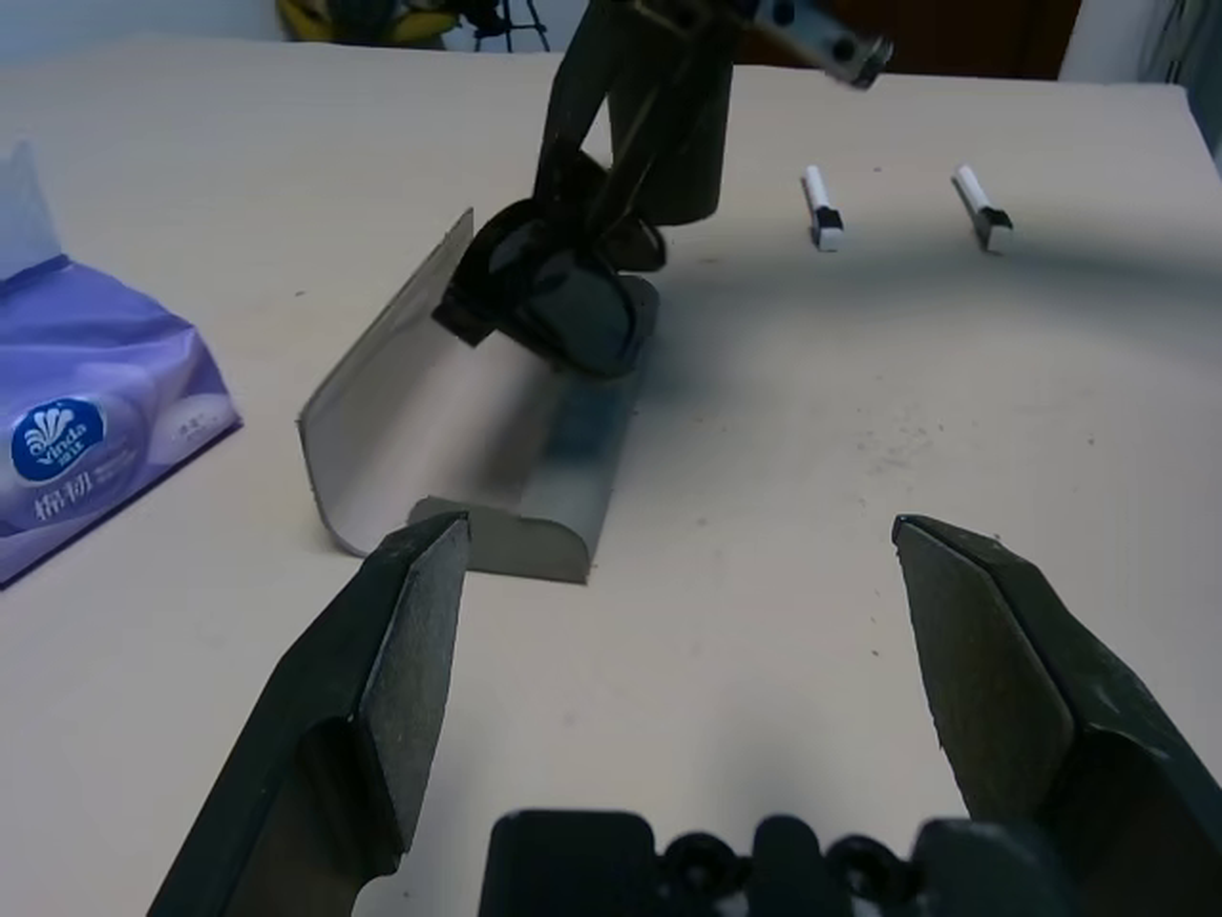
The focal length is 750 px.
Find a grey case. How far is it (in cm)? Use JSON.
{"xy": [478, 449], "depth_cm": 26.6}
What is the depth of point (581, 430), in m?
0.241
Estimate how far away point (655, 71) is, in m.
0.205
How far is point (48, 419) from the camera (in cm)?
22.6
